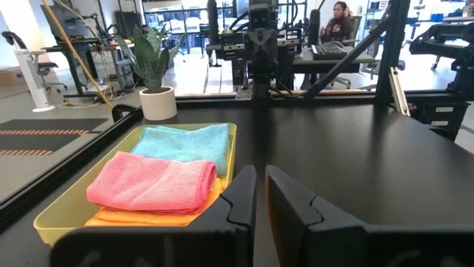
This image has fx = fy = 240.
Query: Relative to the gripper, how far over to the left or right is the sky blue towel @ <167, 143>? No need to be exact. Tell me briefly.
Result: Roughly 0.13 meters left.
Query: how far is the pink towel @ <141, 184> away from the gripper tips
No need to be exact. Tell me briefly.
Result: Close to 0.24 meters.
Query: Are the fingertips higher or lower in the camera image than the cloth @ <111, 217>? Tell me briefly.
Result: The fingertips are higher in the camera image.
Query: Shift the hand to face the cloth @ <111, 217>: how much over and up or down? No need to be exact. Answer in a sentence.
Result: I'd say 0.17 meters left and 0.14 meters down.
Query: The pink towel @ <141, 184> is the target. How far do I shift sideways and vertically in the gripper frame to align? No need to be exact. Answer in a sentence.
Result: It's 0.13 meters left and 0.10 meters down in the gripper's frame.
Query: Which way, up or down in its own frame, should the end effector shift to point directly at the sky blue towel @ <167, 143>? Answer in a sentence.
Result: It's down.
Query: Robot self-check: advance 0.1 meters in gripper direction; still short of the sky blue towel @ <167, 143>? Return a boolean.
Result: True
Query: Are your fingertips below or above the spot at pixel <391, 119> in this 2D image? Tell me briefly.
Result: The fingertips appear below the spot at pixel <391, 119> in the 2D image.
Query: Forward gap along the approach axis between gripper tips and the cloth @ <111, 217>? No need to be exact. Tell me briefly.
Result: 0.14 meters.
